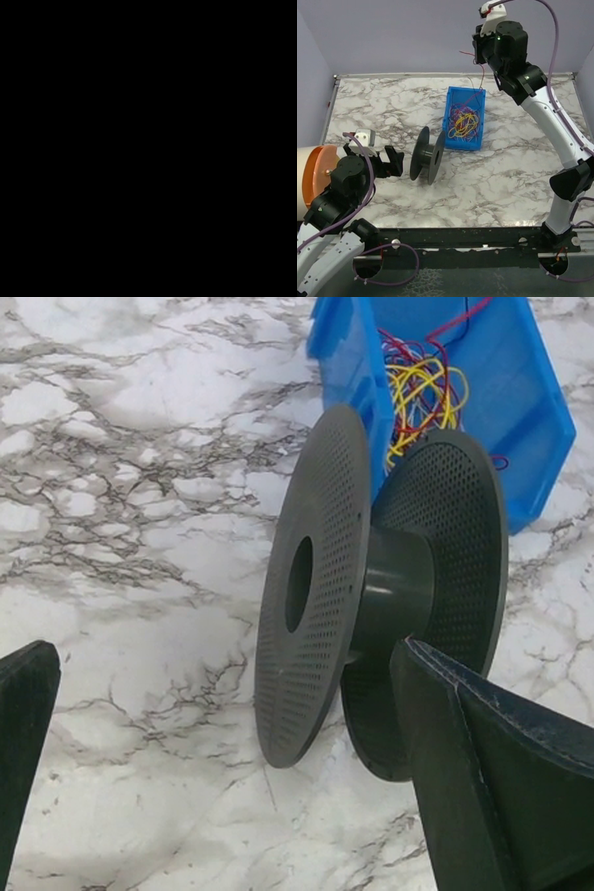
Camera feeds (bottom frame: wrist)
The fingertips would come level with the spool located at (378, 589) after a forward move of 0.101 meters.
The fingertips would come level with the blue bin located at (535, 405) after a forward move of 0.295 meters.
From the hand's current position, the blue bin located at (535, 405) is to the right.
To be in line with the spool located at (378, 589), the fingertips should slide 0.070 meters to the right.
